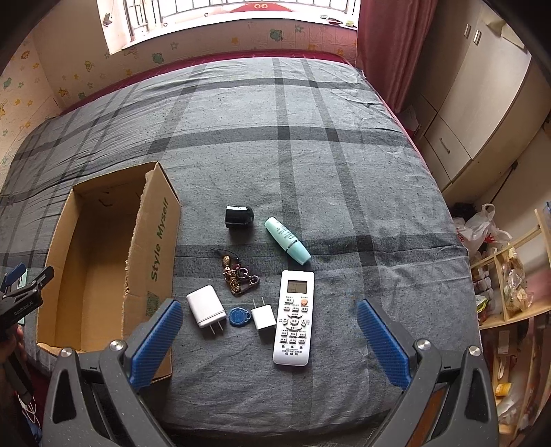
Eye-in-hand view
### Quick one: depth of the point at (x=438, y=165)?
86 cm from the camera.

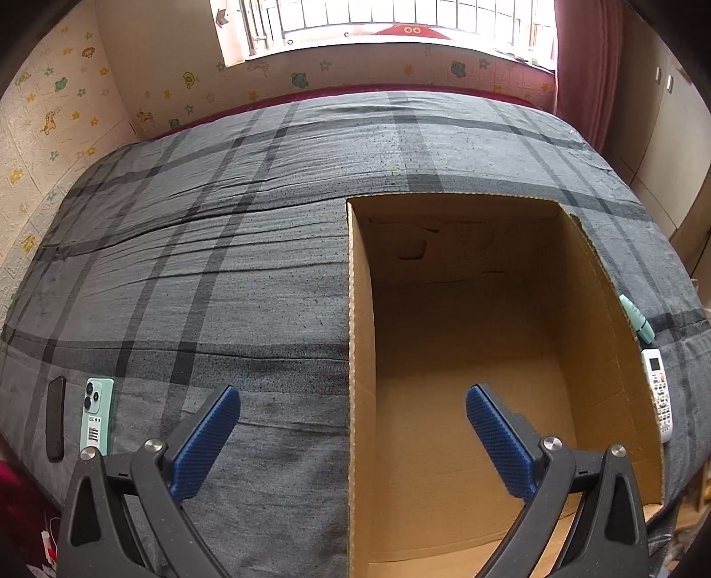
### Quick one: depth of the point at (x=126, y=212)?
49 cm from the camera.

